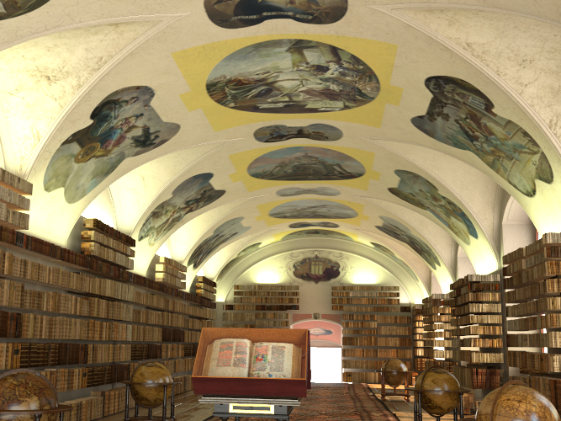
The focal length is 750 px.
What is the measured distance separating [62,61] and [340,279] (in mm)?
27604

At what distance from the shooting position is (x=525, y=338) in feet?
49.8

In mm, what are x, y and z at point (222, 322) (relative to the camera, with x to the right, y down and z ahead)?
(-3075, 5931, 39280)

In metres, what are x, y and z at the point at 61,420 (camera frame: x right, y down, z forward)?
(-2.76, 2.65, 9.25)

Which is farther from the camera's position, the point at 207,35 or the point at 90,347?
the point at 90,347

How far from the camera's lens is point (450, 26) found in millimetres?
12615

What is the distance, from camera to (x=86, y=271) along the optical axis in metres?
18.6

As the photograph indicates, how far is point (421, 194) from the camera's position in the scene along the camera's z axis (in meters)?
23.7

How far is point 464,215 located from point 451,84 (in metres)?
8.31

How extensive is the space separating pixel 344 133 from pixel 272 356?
12.5 m

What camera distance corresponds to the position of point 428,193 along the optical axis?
23092 mm

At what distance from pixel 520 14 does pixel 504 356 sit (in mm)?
12624

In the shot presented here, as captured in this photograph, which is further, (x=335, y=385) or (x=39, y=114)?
(x=335, y=385)

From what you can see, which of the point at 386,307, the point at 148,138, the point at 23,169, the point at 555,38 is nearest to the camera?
the point at 555,38

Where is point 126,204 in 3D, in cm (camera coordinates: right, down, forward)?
(-461, -19, 2210)

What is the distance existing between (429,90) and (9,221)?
8635 mm

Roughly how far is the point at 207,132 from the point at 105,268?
441 cm

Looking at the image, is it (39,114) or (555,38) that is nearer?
(555,38)

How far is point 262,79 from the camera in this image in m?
16.3

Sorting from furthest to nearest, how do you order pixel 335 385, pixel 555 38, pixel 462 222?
1. pixel 335 385
2. pixel 462 222
3. pixel 555 38

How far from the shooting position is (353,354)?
3771cm

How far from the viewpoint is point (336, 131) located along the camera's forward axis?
20.1 metres

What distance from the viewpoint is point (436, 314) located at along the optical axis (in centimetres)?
3041
